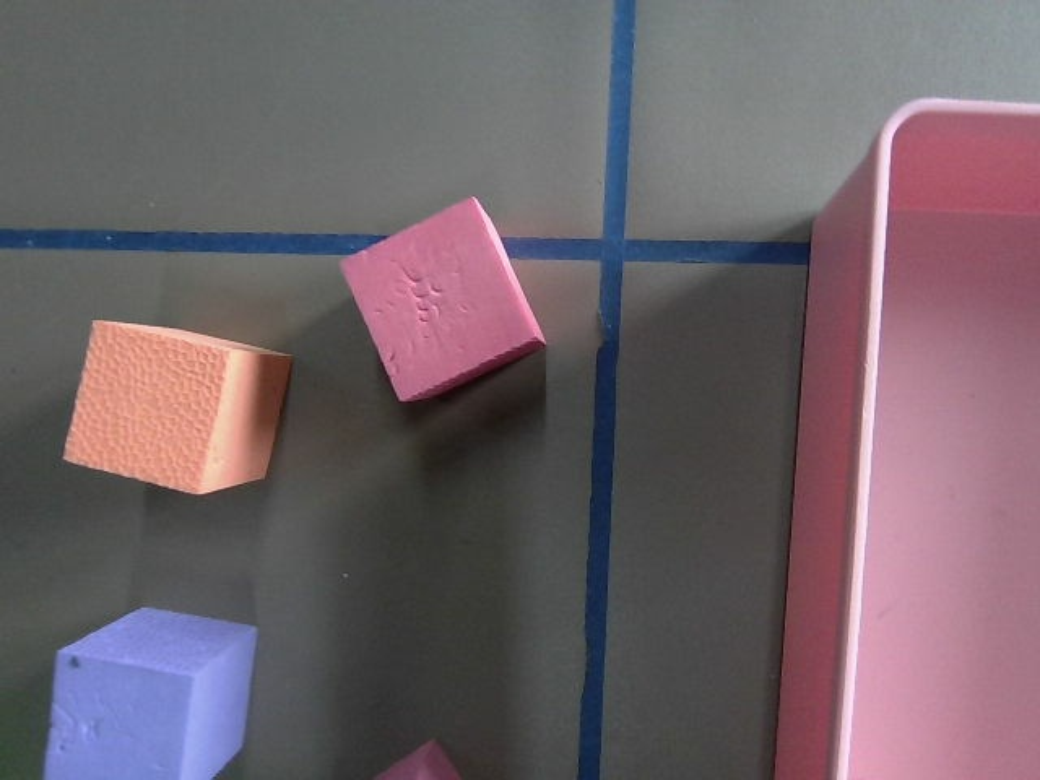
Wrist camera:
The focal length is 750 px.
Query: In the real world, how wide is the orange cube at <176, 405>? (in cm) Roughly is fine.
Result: roughly 8 cm
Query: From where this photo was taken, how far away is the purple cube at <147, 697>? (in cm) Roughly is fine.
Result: roughly 31 cm
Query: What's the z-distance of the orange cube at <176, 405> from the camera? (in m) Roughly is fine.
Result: roughly 0.30 m
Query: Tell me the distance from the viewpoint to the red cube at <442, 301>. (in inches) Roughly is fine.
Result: roughly 12 in
